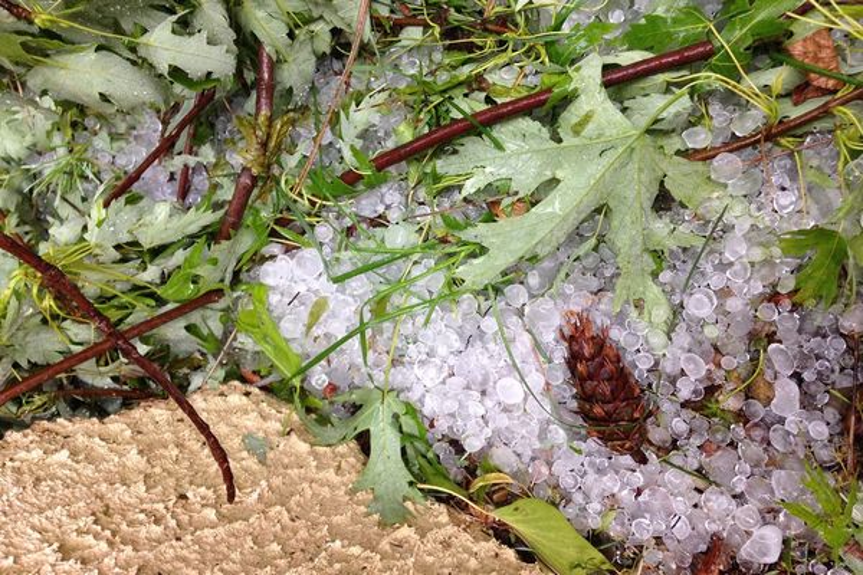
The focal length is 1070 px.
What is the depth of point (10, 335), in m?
0.506
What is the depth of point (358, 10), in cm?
50.9
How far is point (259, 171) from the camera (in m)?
0.520
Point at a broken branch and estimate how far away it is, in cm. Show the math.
Location: (261, 144)
Edge pixels: (226, 239), (265, 48)
Span in the image = √((265 − 226)² + (239 − 48)²) = 195 px
Real span ≈ 9.6 cm
Distance = focal length × real span ÷ span in the image = 1070 × 9.6 ÷ 195 = 52.7 cm
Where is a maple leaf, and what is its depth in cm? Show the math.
Location: (578, 191)
Edge pixels: (440, 160), (699, 240)
Span in the image = √((699 − 440)² + (240 − 160)²) = 271 px
Real span ≈ 12.2 cm
Distance = focal length × real span ÷ span in the image = 1070 × 12.2 ÷ 271 = 48.2 cm
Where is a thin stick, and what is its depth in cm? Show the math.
Location: (530, 105)
Edge pixels: (340, 177), (711, 45)
Span in the image = √((711 − 340)² + (177 − 45)²) = 394 px
Real span ≈ 18.2 cm
Distance = focal length × real span ÷ span in the image = 1070 × 18.2 ÷ 394 = 49.4 cm
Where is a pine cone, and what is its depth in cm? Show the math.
Location: (604, 387)
Edge pixels: (570, 311), (639, 462)
Span in the image = √((639 − 570)² + (462 − 311)²) = 166 px
Real span ≈ 7.4 cm
Distance = focal length × real span ÷ span in the image = 1070 × 7.4 ÷ 166 = 47.7 cm
